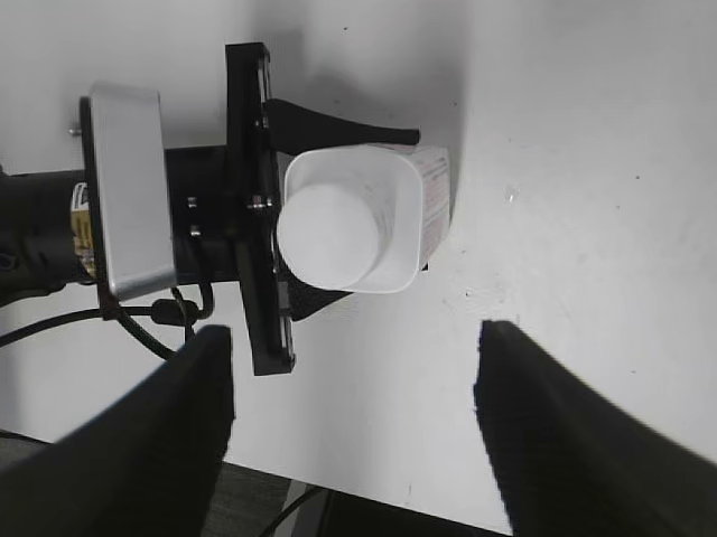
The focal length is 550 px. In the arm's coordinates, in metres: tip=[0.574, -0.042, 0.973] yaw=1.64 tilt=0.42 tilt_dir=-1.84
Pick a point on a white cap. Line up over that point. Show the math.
White cap: pixel (327, 228)
Where the gripper would land: (490, 201)
Gap right in the image ≈ -0.035 m
Gap up in the image ≈ 0.012 m (as if seen from straight overhead; perspective puts the point's pixel below the landing spot)
Image right, in the arm's axes = (cos(yaw), sin(yaw)) = (cos(1.64), sin(1.64)) = (-0.069, 0.998)
Image up, in the arm's axes = (-sin(yaw), cos(yaw)) = (-0.998, -0.069)
Move = gap right × image right + gap up × image up = -0.035 × (-0.069, 0.998) + 0.012 × (-0.998, -0.069) = (-0.010, -0.036) m
Target = tip + move = (0.574, -0.042) + (-0.010, -0.036) = (0.564, -0.078) m
Length of the move = √((-0.010)² + (-0.036)²) = 0.037 m
Lined up already (within 0.02 m)? 0.037 ≥ 0.02, so no
